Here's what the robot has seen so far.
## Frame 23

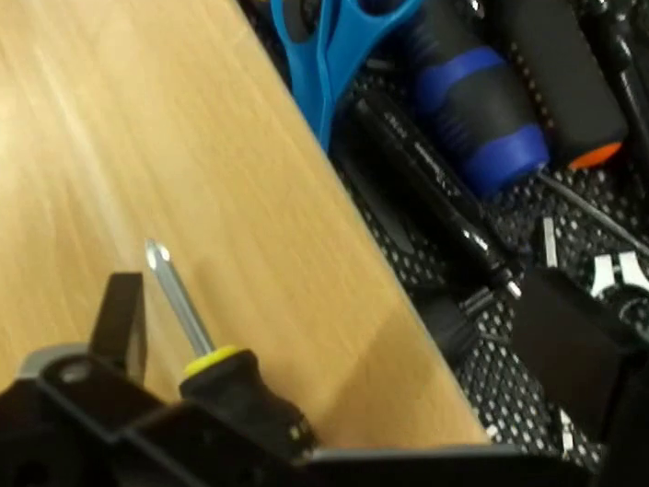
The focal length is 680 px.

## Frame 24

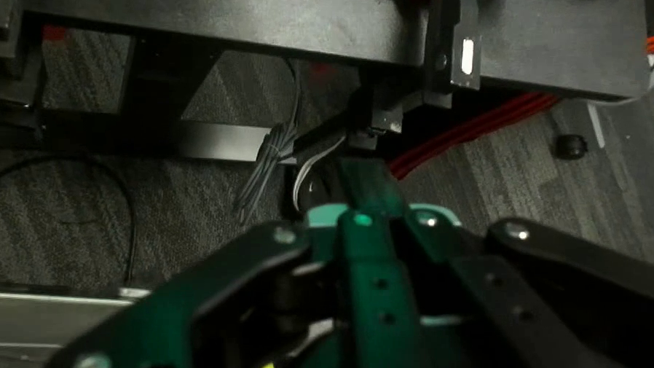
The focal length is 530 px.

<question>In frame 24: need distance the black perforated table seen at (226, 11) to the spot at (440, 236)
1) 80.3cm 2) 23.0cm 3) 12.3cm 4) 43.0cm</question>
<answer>2</answer>
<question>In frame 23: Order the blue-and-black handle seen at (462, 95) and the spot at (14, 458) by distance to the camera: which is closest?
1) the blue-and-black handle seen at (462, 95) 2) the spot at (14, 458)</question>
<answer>2</answer>
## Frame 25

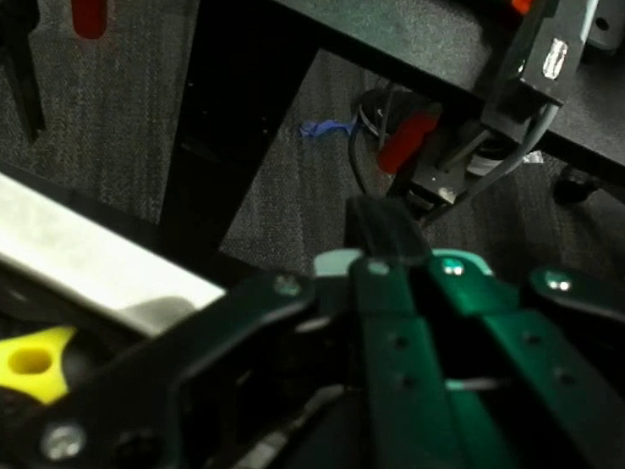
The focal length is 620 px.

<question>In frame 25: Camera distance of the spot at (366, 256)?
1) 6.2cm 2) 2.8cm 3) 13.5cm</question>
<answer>3</answer>
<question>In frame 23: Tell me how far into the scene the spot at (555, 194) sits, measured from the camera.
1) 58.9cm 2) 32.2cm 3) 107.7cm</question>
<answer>2</answer>
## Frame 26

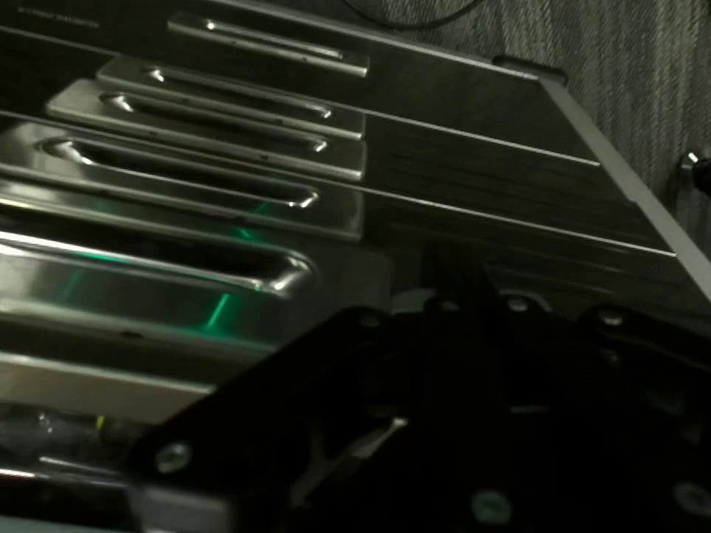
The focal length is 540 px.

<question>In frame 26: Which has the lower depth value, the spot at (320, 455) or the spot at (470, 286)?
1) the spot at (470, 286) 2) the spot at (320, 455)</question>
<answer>2</answer>
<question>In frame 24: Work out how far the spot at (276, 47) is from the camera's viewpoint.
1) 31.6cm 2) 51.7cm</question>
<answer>1</answer>
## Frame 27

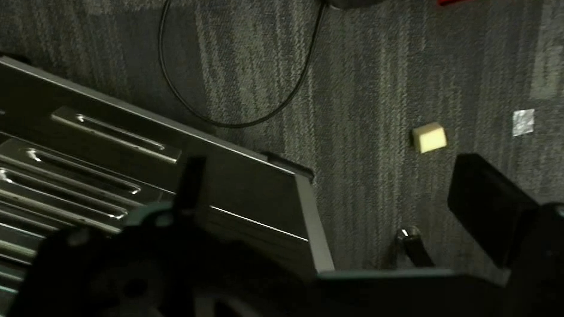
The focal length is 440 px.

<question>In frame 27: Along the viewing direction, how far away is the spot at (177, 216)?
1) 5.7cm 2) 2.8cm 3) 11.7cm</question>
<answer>3</answer>
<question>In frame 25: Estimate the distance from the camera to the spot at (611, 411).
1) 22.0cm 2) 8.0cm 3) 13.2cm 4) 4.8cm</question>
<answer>2</answer>
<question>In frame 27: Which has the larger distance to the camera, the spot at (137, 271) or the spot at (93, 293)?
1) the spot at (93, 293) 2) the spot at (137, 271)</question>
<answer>2</answer>
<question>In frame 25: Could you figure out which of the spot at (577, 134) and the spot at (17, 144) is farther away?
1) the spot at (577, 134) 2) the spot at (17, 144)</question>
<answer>2</answer>
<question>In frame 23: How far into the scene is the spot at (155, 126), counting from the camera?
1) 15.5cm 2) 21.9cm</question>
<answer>2</answer>
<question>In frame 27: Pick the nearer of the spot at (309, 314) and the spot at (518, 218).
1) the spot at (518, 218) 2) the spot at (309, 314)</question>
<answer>2</answer>
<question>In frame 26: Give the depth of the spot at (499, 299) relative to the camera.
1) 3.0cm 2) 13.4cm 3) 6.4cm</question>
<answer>2</answer>
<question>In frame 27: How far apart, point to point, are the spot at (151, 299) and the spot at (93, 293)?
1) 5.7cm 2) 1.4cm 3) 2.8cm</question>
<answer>3</answer>
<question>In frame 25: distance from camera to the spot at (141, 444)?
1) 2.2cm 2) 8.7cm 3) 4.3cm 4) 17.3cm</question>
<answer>2</answer>
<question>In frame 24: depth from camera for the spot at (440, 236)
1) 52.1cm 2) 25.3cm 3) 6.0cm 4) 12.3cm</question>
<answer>4</answer>
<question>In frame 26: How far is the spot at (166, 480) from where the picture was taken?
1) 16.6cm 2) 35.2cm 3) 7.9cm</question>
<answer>3</answer>
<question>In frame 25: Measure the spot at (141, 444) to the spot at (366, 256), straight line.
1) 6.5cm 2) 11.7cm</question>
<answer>1</answer>
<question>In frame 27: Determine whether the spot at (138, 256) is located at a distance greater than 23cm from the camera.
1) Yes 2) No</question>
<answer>2</answer>
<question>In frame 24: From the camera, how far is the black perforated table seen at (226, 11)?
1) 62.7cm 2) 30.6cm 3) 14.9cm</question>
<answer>2</answer>
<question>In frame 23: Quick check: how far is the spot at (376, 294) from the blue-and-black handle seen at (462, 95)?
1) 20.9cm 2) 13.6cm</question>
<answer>2</answer>
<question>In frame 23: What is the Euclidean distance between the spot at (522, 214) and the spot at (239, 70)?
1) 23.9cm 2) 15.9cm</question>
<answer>2</answer>
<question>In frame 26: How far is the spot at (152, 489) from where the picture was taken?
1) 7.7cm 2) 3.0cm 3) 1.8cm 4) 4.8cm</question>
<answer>1</answer>
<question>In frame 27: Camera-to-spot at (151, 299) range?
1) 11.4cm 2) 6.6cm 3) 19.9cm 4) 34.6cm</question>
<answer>1</answer>
